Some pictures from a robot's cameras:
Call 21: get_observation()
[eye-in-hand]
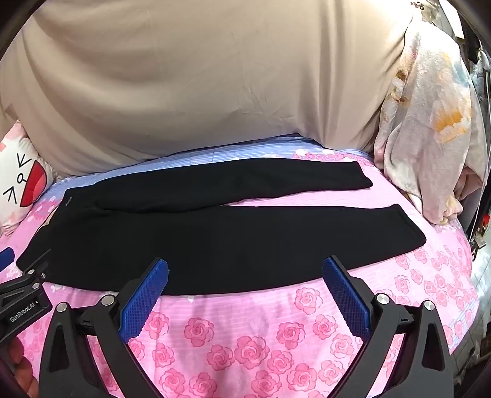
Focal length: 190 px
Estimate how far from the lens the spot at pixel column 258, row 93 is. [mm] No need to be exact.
448
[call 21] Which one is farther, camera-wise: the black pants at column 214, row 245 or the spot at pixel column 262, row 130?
spot at pixel column 262, row 130
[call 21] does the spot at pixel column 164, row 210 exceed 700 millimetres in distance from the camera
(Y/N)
N
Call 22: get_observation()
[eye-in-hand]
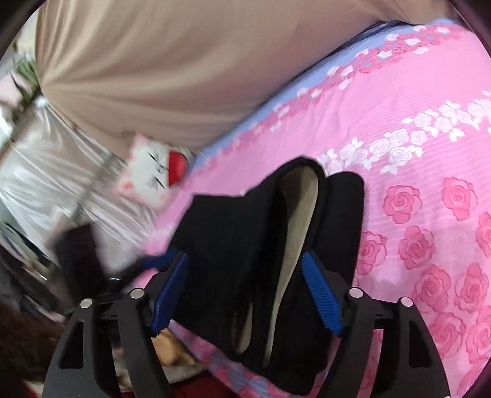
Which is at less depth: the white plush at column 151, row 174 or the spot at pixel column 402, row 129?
spot at pixel column 402, row 129
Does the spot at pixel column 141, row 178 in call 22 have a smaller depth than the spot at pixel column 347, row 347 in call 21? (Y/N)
N
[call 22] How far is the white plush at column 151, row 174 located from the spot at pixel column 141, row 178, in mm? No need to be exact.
67
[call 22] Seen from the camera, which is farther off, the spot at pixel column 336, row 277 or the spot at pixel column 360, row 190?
spot at pixel column 360, row 190
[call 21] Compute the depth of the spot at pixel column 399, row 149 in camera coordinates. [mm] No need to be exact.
412
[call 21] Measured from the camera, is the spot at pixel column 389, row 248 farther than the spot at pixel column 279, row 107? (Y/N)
N
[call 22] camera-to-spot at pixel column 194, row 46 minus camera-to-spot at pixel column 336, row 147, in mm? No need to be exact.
170
